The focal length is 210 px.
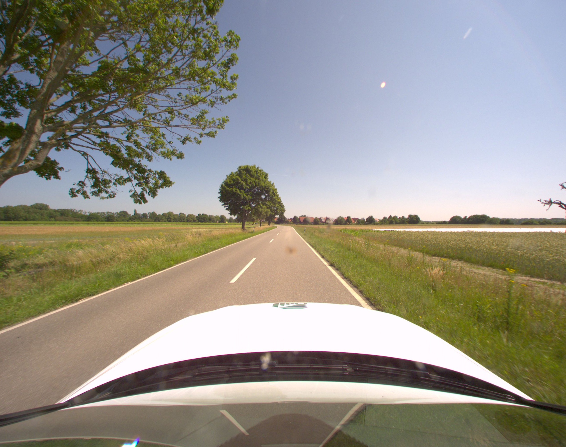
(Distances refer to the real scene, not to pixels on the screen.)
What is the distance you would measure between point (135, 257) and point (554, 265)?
15.1 m

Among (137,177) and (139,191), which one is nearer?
(137,177)

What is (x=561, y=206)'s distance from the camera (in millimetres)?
30256

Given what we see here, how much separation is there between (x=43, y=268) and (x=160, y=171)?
577 centimetres

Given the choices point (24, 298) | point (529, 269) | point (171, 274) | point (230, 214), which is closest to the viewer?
point (24, 298)

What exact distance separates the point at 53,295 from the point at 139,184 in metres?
6.95

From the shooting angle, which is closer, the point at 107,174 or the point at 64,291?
the point at 64,291

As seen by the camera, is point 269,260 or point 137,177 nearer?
point 269,260

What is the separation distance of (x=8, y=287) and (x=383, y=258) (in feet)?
35.4

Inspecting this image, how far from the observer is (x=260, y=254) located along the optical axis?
10709 mm

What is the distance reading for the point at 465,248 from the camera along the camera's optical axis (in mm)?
10069

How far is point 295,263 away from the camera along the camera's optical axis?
8238 millimetres

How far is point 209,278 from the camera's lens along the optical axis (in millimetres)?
6098

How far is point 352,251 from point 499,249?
5773mm

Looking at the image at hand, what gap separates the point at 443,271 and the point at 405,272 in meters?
0.92

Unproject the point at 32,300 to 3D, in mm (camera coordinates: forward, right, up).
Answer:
(3940, -4740, -1437)

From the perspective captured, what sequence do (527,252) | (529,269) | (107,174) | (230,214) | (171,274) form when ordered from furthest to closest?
(230,214) > (107,174) > (527,252) > (529,269) > (171,274)

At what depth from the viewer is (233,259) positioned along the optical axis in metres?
9.26

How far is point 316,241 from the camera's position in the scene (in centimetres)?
1550

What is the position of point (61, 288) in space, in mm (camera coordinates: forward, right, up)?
(5102, -5443, -1578)

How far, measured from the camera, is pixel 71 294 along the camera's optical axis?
4.57m

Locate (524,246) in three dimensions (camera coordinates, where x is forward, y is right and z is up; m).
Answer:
(9.12, 10.22, -1.03)

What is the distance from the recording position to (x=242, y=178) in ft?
108
